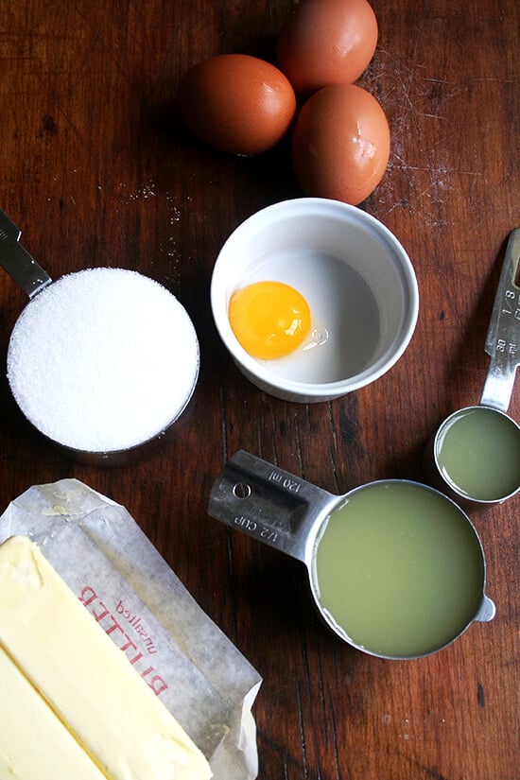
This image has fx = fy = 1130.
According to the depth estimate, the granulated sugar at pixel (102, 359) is 500 millimetres from the camera.
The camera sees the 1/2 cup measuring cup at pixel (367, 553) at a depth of 495 millimetres.
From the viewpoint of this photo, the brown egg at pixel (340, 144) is 509 millimetres away.
